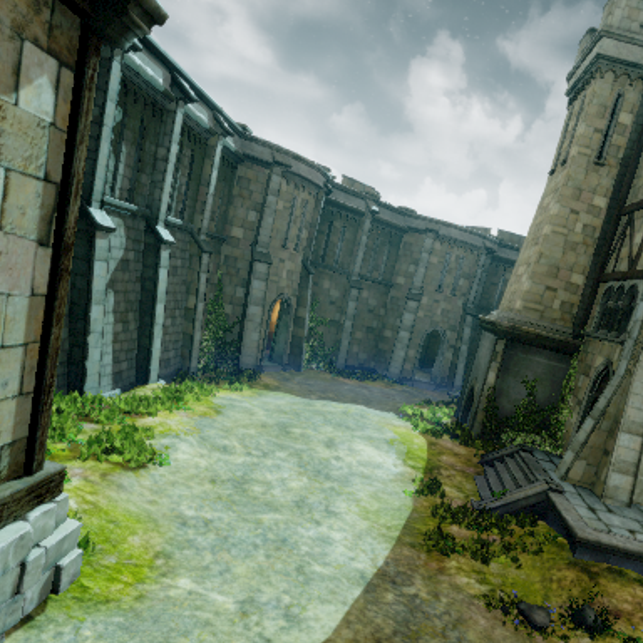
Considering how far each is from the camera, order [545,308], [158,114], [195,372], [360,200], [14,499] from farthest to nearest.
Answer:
[360,200], [195,372], [545,308], [158,114], [14,499]

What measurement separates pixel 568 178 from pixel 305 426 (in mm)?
13125

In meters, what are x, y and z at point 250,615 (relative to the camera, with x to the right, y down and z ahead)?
(-1.08, 4.51, 7.85)

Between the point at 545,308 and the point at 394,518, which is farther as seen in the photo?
the point at 545,308

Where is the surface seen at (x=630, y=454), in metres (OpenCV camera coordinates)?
(8.47, 3.63, 13.41)

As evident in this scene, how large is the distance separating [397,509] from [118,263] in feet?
36.1

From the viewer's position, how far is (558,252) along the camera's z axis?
19566 mm

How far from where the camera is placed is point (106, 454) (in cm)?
1187

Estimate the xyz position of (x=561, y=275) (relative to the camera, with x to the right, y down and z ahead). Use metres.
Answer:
(9.04, -1.68, 19.52)

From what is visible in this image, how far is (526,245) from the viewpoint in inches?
889

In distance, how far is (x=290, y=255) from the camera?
28.0m

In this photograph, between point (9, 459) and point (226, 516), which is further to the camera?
point (226, 516)

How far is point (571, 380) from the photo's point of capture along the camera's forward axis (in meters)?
18.2

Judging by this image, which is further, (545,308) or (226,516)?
(545,308)

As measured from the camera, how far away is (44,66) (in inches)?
243

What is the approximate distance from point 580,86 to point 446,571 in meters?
19.6

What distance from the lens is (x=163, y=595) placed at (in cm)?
801

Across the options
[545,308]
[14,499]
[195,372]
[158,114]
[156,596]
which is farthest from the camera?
[195,372]

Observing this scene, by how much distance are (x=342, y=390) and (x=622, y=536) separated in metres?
16.6

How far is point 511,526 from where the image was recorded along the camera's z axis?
12.9 m

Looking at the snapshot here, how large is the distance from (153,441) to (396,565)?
666 cm

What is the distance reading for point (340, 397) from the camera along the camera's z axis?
24876mm

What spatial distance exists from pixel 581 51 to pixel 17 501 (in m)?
24.2
